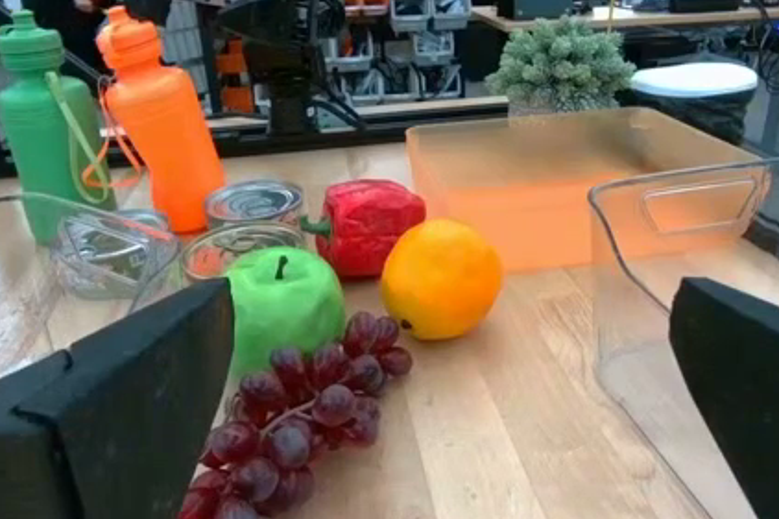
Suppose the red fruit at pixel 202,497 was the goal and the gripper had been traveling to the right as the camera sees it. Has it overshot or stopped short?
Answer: overshot
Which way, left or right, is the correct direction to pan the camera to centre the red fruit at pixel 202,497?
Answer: left
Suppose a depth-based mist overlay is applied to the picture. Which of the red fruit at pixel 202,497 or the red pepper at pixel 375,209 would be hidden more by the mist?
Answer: the red pepper
